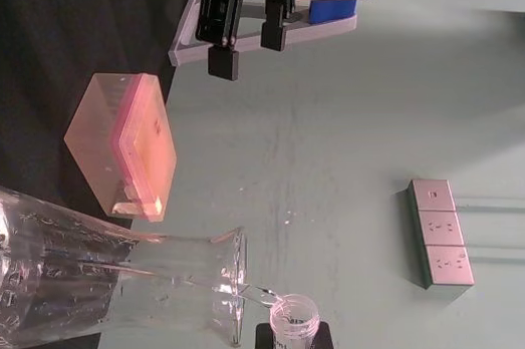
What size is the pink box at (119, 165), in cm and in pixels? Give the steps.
Physical size ≈ 13.0 cm
Edges: (118, 216), (122, 74)
Size in the image = sqrt((122 - 118)^2 + (216 - 74)^2) = 142 px
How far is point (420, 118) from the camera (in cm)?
105.2
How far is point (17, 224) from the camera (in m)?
0.13
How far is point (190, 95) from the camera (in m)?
1.06
